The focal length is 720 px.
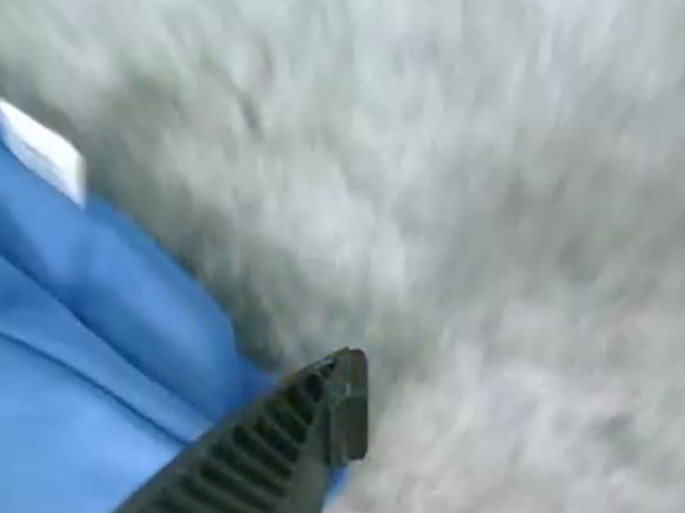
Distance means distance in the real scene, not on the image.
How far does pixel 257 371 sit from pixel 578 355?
69 mm

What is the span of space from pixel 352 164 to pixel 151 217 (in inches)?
1.67

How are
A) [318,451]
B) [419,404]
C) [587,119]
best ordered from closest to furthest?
[318,451], [587,119], [419,404]

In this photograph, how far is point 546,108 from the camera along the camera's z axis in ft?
0.445

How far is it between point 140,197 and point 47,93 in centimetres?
2.6

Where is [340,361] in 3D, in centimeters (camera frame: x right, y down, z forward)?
(0.0, 1.8, 12.5)

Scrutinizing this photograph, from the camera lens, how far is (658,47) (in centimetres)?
13.0

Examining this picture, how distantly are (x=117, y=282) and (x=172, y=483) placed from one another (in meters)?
0.055

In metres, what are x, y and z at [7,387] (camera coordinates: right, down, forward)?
(-0.062, 0.024, 0.143)

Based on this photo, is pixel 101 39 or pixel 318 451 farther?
pixel 101 39

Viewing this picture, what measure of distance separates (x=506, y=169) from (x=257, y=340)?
0.210ft

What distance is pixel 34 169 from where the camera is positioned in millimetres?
137

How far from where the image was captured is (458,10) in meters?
0.132

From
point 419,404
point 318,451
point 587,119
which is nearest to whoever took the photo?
point 318,451

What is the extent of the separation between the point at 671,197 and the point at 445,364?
5.8 centimetres

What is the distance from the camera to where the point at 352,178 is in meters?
0.144

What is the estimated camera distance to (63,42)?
0.468 feet

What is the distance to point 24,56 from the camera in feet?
0.473

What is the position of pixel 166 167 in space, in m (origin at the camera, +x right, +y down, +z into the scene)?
(-0.035, -0.018, 0.148)

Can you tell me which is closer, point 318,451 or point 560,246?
point 318,451

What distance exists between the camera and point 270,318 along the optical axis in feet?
0.511

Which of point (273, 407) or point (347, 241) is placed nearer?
point (273, 407)

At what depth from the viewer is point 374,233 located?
0.147 metres
